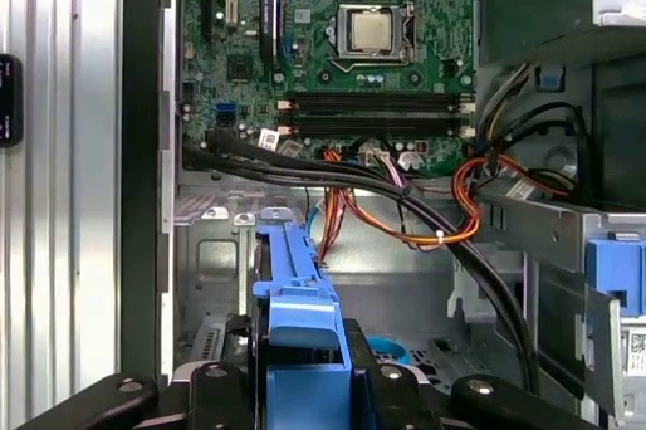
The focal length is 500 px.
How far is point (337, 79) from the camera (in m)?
0.42
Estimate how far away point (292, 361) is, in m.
0.12
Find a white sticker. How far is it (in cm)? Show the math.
Position in the image: (639, 342)
Edge pixels: (640, 332), (640, 374)
Size in pixels = 374 - 332 = 42 px
True size ≈ 2.3 cm
Depth = focal length * true size / size in pixels = 500 * 2.3 / 42 = 27.4 cm
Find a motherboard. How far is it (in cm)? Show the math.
Position in the image: (329, 4)
Edge pixels: (183, 14), (473, 20)
Size in pixels = sqrt((473 - 183)^2 + (20 - 14)^2) = 290 px
True size ≈ 24.5 cm
Depth = focal length * true size / size in pixels = 500 * 24.5 / 290 = 42.2 cm
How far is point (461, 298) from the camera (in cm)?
37.5
